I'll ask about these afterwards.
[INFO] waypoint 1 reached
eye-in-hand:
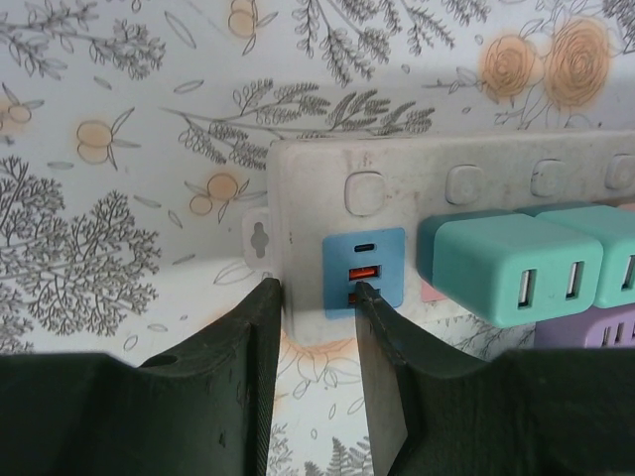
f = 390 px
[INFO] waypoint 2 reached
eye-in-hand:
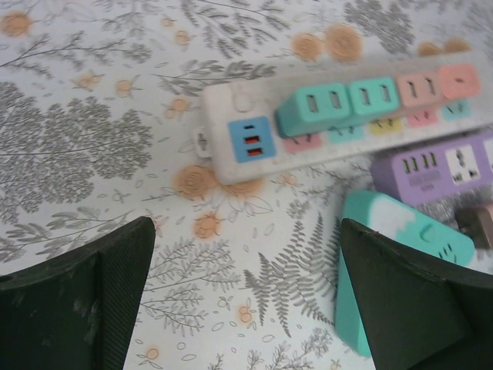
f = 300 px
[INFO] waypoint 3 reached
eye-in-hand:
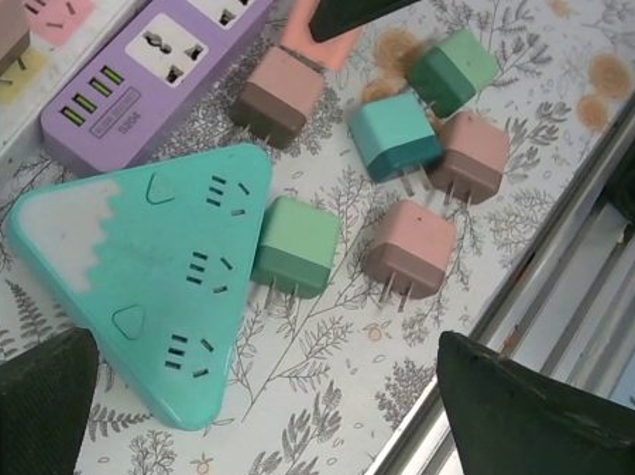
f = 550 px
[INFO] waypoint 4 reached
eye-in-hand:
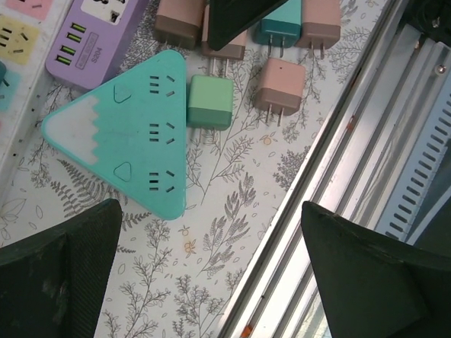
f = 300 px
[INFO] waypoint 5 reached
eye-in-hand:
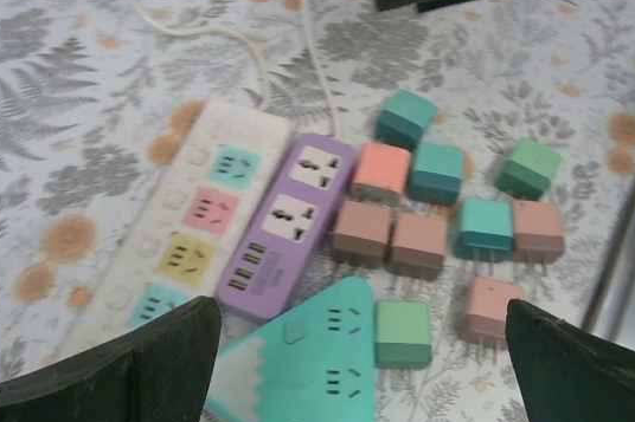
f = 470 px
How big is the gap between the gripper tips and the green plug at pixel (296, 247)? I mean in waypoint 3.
It's 15.1 cm.
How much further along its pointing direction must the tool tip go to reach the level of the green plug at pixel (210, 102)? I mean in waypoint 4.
That'd be 14.0 cm.
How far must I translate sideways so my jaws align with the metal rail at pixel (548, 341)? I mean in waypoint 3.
That's 18.5 cm to the right.
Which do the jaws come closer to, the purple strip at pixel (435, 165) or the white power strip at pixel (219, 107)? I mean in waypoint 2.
The white power strip is closer.
